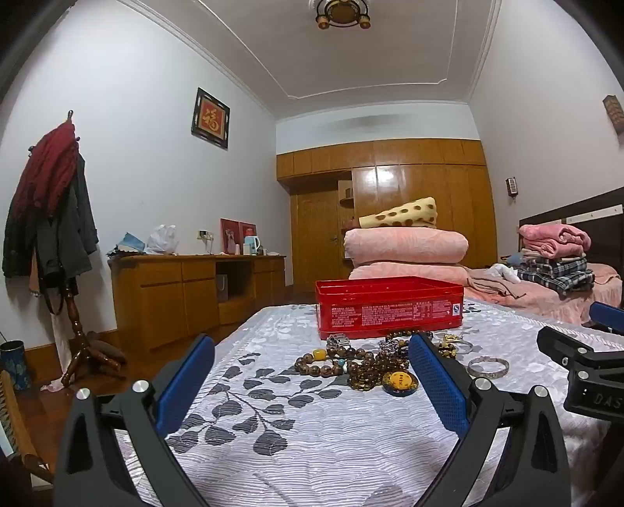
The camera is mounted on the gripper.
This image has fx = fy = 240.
**Question:** Roughly how far is the spot at [376, 145] from the spot at [257, 370] in the actual scene in centimeters?
**Answer:** The estimated distance from the spot at [257, 370] to the spot at [376, 145] is 391.1 cm.

**Question:** How far away does the yellow pendant sit from the point where this was shot in centimeters? Not visible? Then just say can't see it.
**Answer:** From the viewpoint of this photo, the yellow pendant is 18.6 cm away.

**Question:** Is the spot at [312, 346] or the grey leaf-patterned bedspread at [273, 449] the nearer one? Not visible? Then just say can't see it.
**Answer:** Of the spot at [312, 346] and the grey leaf-patterned bedspread at [273, 449], nearest the camera position is the grey leaf-patterned bedspread at [273, 449].

**Question:** The spot at [488, 191]: how much farther than the wooden sideboard at [195, 289] in centimeters? Not visible? Then just say can't see it.
**Answer:** The depth gap between the wooden sideboard at [195, 289] and the farther spot at [488, 191] is 120.7 cm.

